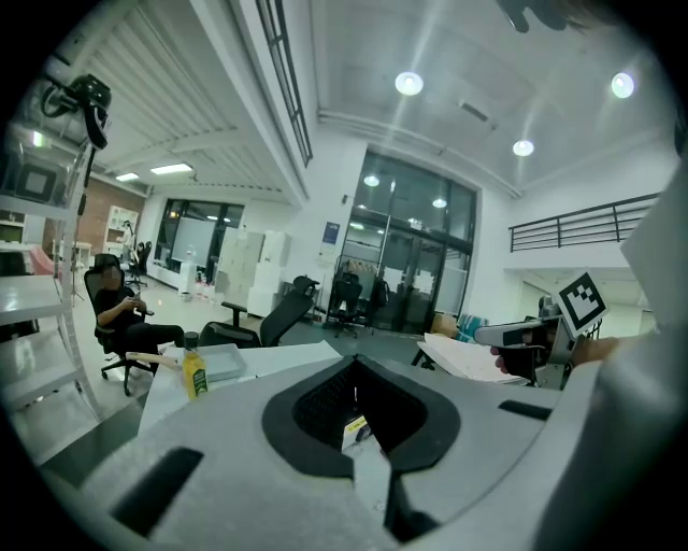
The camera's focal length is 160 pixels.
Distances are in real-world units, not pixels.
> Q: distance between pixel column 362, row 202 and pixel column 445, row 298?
Best guess: 3.24 m.
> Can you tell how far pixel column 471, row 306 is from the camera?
3.60 m, roughly.
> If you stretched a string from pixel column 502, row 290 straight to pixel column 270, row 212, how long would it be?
They're about 6.43 m apart.
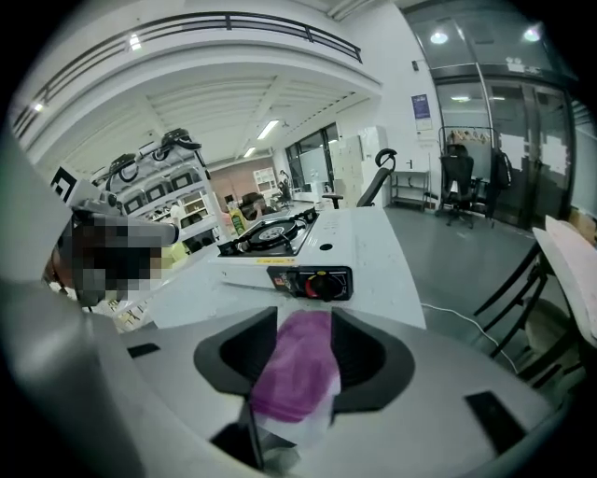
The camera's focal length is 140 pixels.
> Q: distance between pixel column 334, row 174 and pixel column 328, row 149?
Best guess: 1.36 m.
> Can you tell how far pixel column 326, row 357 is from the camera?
0.13 m, roughly.
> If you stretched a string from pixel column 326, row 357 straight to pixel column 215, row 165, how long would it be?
They're about 6.55 m apart.
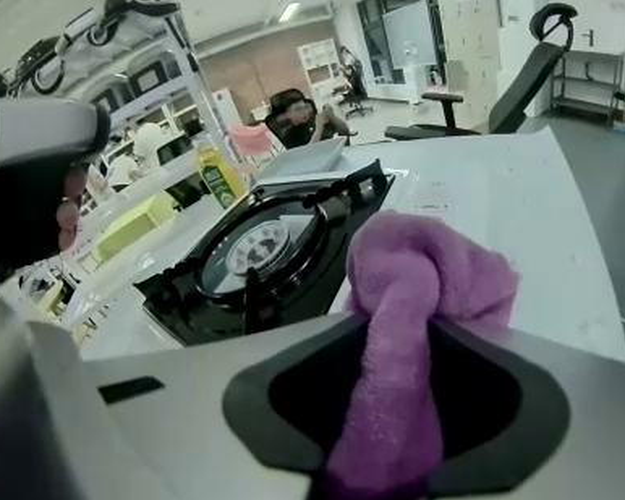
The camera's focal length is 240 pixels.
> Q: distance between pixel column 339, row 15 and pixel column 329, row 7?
Best guess: 0.36 m.
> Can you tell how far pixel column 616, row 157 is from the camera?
0.78 m, roughly.
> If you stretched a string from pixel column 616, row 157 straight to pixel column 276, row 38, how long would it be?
They're about 6.32 m apart.
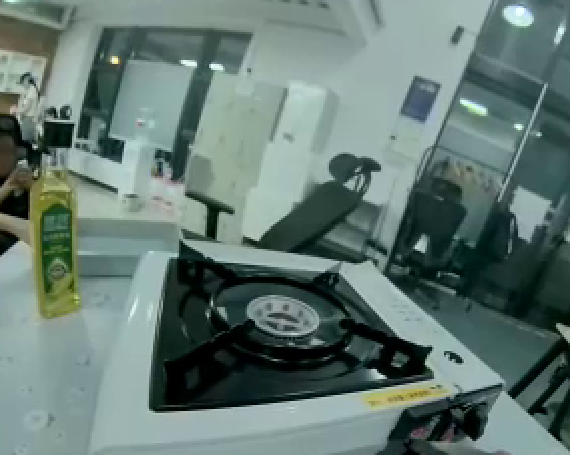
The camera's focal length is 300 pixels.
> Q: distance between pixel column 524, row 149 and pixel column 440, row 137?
Best guess: 0.98 m.
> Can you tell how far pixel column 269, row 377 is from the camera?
0.19 m, roughly.
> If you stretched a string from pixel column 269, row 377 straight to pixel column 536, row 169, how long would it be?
They're about 3.73 m apart.
